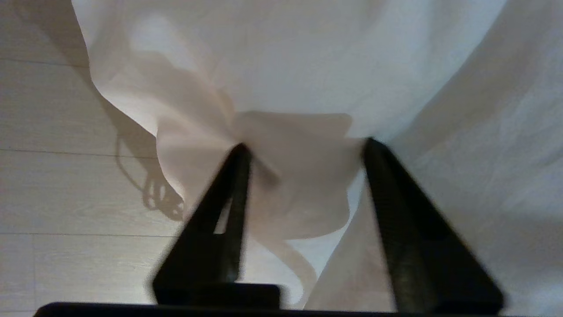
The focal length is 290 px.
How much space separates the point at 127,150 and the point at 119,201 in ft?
0.426

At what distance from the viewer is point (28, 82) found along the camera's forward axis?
62.6 centimetres

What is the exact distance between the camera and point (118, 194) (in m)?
0.693

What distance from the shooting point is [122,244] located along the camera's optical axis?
28.05 inches

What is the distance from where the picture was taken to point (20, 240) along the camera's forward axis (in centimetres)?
68.7

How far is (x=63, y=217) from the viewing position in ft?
2.257

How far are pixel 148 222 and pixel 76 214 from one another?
0.170m

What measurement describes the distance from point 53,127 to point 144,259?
14.84 inches

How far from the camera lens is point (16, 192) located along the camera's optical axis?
66.8cm

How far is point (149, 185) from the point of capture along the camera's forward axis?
698 mm

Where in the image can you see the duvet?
[298,185]

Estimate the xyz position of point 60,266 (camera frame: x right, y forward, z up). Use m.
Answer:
(-0.549, 0.706, -0.260)

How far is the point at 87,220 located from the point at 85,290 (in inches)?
7.41

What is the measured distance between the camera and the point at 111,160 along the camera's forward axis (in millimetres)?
679

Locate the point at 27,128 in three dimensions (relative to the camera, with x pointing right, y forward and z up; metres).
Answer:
(-0.575, 0.645, 0.076)
